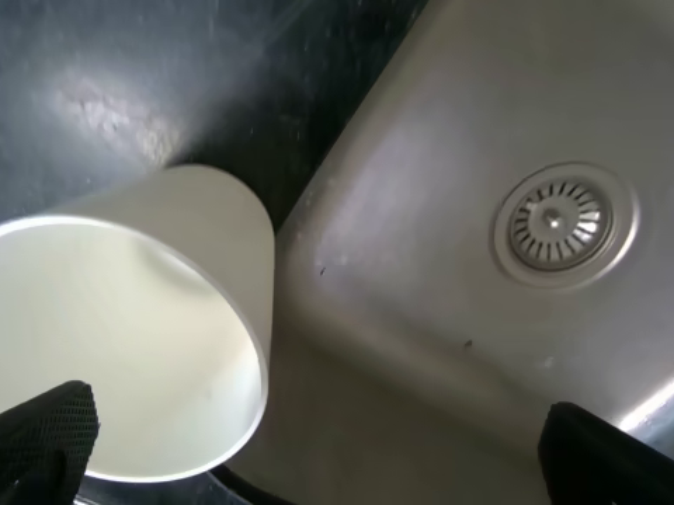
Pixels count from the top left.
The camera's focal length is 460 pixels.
Say the depth of the spot at pixel (40, 42). Measure in centimetres.
18.5

which is deeper the spot at pixel (23, 472) or the spot at pixel (159, 73)
spot at pixel (159, 73)

does the spot at pixel (34, 132) sit further than 30 cm away from the lens
no

